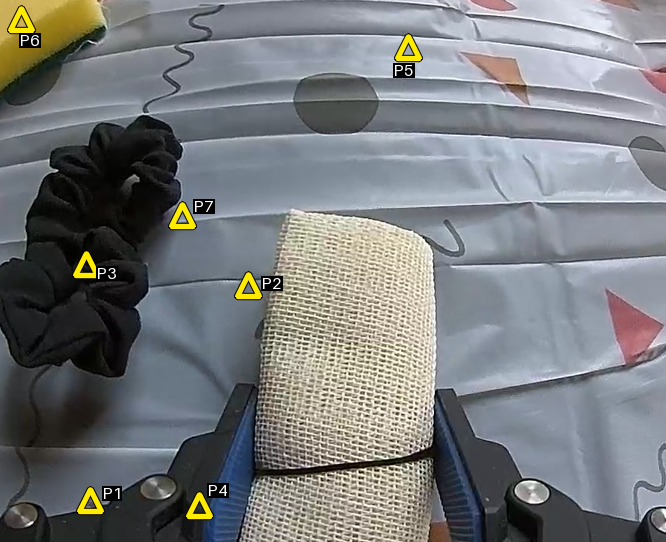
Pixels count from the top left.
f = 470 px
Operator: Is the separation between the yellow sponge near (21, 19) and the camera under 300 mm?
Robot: Yes.
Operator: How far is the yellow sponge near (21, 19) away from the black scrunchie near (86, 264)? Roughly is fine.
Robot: About 128 mm apart.
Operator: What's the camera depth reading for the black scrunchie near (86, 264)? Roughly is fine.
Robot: About 115 mm from the camera.
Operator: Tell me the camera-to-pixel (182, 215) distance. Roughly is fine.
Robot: Roughly 143 mm from the viewpoint.
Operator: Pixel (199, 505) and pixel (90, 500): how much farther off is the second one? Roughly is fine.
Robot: 34 mm farther.
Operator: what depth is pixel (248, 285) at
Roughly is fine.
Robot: About 135 mm from the camera.
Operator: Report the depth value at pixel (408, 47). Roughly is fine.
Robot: That's 179 mm.
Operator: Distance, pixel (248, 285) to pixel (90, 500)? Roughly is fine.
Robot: Roughly 78 mm.
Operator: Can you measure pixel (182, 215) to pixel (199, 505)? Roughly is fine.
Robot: Approximately 95 mm.
